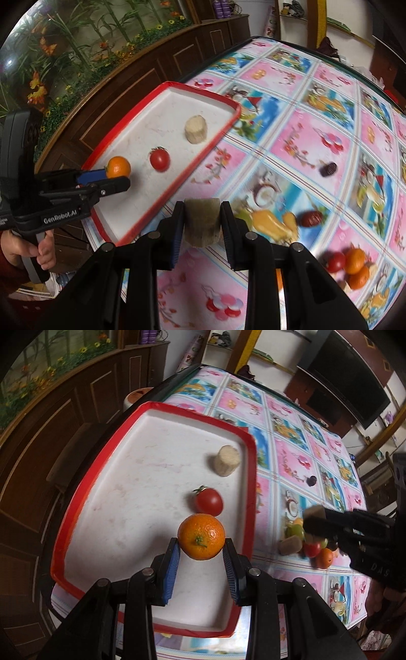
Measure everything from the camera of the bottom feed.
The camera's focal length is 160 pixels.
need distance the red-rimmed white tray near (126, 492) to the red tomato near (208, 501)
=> approximately 10.0 centimetres
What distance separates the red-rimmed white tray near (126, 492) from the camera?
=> approximately 17.6 centimetres
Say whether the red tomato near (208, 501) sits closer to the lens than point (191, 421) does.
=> yes
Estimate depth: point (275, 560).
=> approximately 18.7 centimetres
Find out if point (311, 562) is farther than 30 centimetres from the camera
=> no
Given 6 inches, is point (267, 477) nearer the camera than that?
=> no
